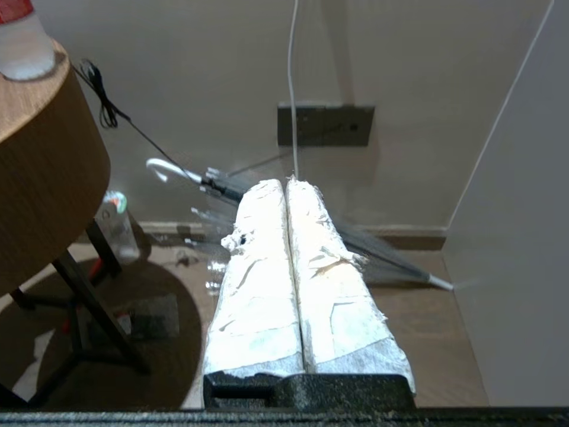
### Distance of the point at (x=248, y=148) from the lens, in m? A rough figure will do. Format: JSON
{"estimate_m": 0.77}

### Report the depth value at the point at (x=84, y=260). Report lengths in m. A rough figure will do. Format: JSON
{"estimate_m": 0.97}

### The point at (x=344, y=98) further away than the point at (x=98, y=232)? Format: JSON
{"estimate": false}

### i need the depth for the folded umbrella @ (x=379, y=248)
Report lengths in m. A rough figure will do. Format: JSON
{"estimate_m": 0.87}

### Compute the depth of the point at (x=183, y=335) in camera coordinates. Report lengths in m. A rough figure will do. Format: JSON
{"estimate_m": 0.83}

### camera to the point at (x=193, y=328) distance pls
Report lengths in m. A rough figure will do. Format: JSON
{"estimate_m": 0.84}

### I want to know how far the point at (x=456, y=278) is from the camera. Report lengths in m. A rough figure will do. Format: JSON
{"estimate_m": 0.90}

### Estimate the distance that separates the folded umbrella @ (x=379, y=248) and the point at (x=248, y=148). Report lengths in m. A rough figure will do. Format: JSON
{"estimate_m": 0.37}

